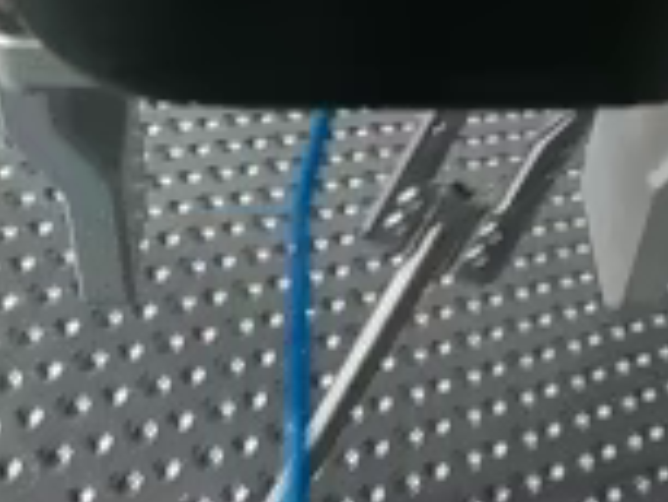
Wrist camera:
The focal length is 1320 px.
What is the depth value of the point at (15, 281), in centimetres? approximately 39.4 cm
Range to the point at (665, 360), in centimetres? approximately 50.6 cm
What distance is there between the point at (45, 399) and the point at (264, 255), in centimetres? approximately 11.6 cm
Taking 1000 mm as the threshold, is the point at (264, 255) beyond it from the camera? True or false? false
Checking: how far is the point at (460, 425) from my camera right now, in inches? approximately 16.8 in
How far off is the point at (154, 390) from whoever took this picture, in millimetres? approximately 388 mm
